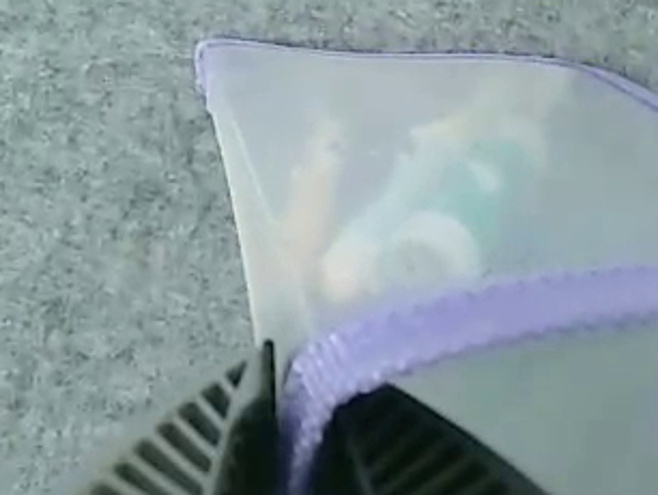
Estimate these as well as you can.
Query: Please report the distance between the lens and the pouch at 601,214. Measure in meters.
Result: That's 0.292 m.
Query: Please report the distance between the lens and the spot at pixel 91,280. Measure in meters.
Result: That's 0.293 m.
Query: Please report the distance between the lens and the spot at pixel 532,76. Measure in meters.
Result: That's 0.312 m.
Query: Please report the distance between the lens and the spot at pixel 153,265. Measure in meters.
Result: That's 0.296 m.
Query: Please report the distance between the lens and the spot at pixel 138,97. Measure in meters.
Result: That's 0.305 m.
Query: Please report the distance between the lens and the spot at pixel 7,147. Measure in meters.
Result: That's 0.298 m.
